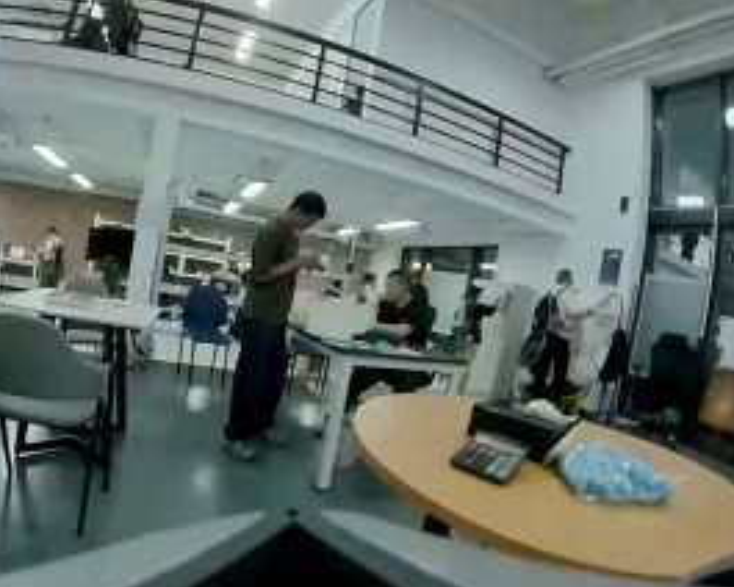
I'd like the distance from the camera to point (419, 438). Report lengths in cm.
88 cm
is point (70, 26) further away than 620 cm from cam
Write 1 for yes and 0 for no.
0
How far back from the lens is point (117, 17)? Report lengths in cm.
293 cm
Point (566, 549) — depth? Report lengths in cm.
51 cm
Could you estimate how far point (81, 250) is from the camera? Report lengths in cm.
401 cm
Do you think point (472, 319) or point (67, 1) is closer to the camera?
point (67, 1)
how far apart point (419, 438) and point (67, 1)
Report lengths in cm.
447 cm
